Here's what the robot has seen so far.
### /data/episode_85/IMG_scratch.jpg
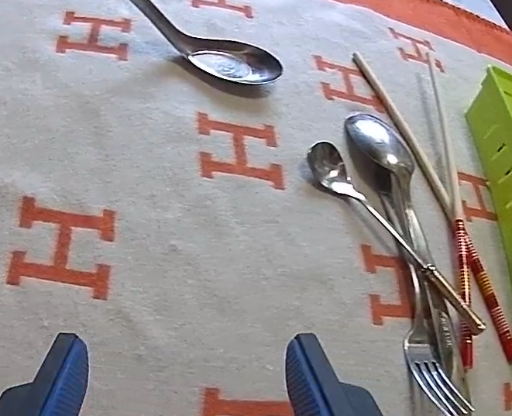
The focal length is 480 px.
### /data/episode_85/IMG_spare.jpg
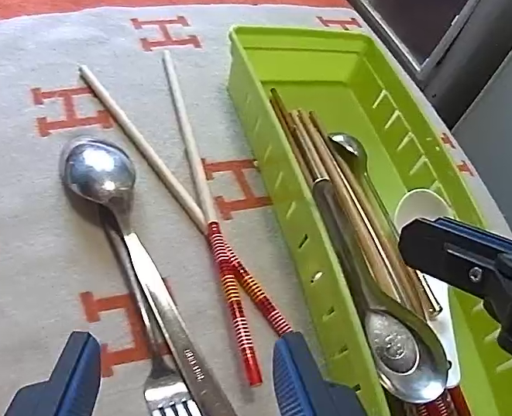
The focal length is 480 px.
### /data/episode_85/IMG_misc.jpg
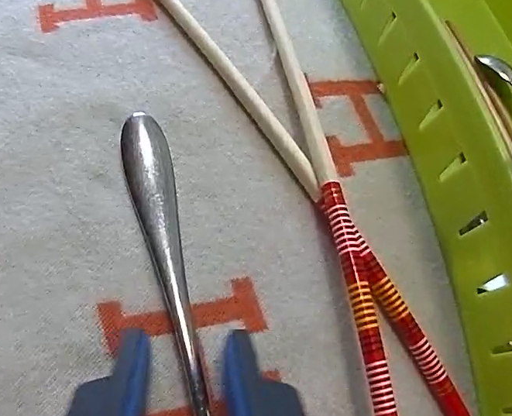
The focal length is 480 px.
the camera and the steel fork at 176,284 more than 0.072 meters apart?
yes
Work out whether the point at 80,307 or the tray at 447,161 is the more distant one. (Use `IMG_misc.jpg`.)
The tray at 447,161, I'd say.
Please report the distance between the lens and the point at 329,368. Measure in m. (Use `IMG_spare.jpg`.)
0.24 meters or so.
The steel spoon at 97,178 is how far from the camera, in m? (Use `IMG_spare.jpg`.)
Maybe 0.25 meters.
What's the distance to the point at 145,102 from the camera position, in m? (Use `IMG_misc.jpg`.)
Roughly 0.16 meters from the viewpoint.
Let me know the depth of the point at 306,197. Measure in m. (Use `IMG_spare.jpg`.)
Estimated at 0.24 meters.
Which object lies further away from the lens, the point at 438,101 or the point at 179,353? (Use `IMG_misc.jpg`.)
The point at 438,101 sits farther back.
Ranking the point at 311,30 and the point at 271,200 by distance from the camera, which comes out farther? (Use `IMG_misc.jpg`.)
The farther one is the point at 311,30.
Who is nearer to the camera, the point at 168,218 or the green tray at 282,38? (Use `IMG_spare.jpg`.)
The point at 168,218, by the look of it.
